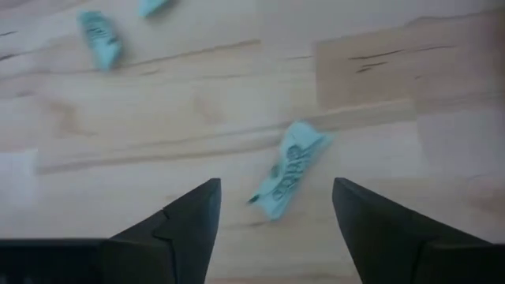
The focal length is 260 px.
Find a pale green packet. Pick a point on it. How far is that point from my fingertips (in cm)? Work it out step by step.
Where the fingertips would meet: at (277, 187), depth: about 10.9 cm
Pale green packet: at (304, 144), depth: about 14.5 cm
Forward = object depth - fingertip depth = 14.5 - 10.9 = 3.6 cm
Right of the fingertips: about 1.9 cm
Down from the fingertips: about -1.8 cm
Distance = sqrt(forward^2 + right^2 + down^2) = sqrt(3.6^2 + 1.9^2 + (-1.8)^2) = 4.5 cm
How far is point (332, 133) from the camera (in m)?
0.152
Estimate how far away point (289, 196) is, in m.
0.149
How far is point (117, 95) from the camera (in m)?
0.185
